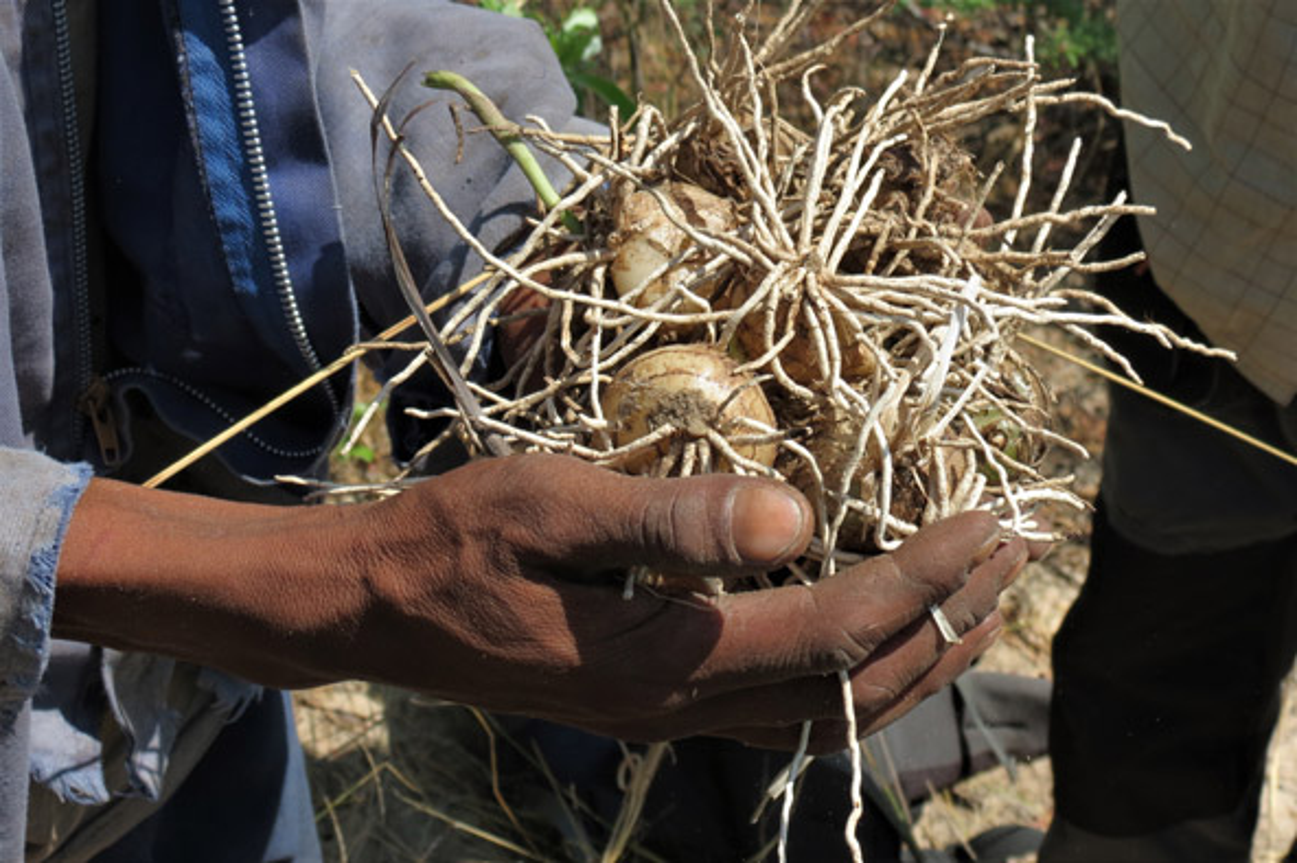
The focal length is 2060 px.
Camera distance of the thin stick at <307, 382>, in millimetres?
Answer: Approximately 550 mm.
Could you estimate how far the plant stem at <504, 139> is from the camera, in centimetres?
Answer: Roughly 56.4 cm from the viewpoint.
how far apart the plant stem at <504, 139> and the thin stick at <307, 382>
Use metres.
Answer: Around 0.085 m, point to point.
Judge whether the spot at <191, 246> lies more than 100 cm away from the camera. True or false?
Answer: False.
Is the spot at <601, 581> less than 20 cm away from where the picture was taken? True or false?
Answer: False.
